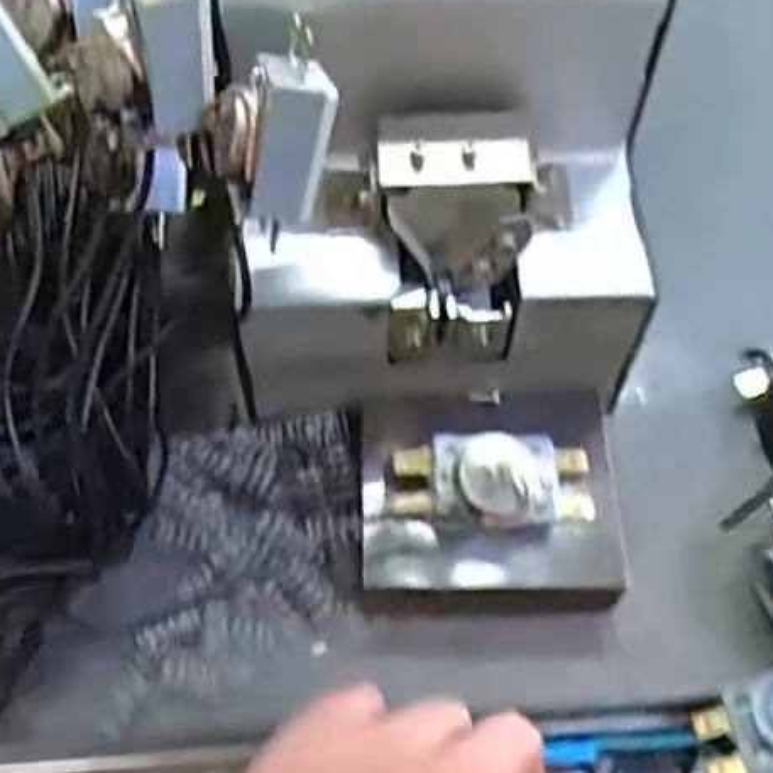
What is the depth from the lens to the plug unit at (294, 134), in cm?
26.3
